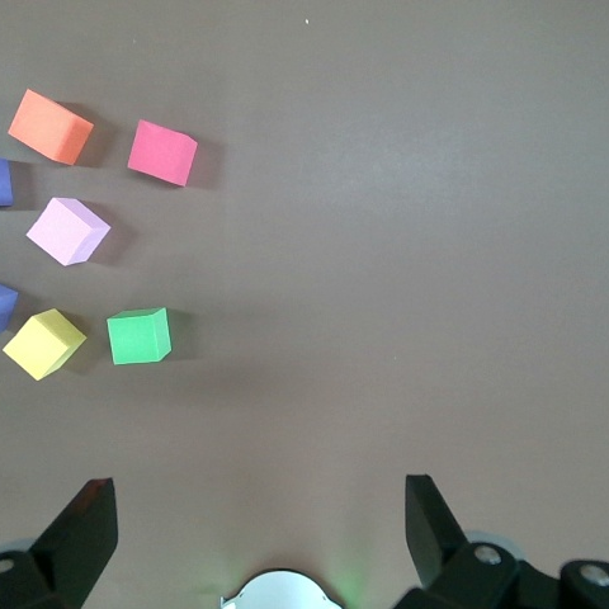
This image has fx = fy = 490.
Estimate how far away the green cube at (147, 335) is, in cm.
63.1
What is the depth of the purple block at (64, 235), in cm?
60.6
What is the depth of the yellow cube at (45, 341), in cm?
62.0
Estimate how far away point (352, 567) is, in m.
0.739
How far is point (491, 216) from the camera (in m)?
0.646
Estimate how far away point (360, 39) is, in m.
0.612
